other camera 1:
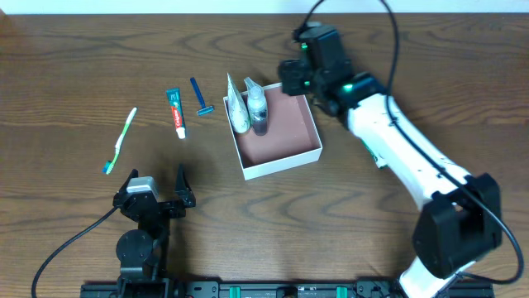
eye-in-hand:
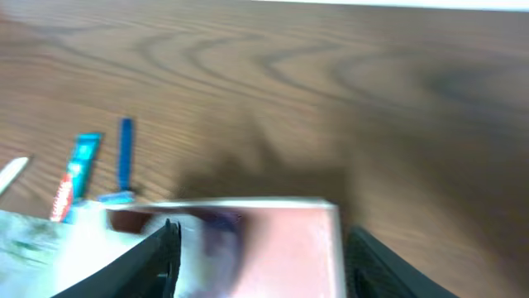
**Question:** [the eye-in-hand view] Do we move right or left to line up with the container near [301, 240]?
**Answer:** Right

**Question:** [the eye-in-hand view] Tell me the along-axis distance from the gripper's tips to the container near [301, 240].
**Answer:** ~13.1 cm

